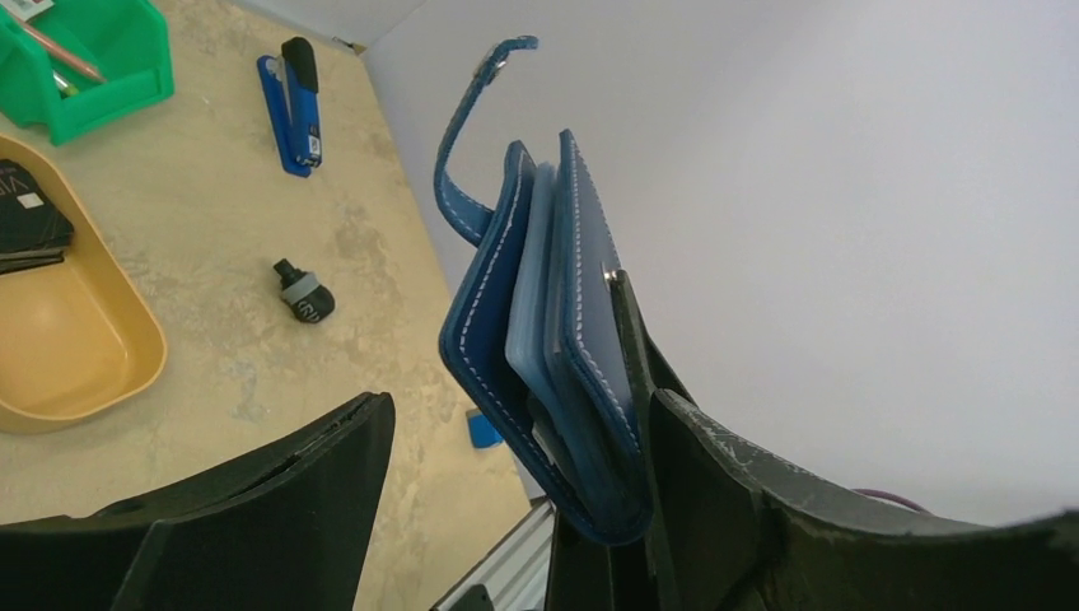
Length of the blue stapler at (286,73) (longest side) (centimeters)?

Maybe 14.3 cm.

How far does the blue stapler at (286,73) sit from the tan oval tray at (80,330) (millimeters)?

Roughly 363 mm in a straight line.

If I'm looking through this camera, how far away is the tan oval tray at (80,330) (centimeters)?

I'd say 37.6 cm.

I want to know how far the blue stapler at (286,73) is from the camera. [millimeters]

605 mm or so.

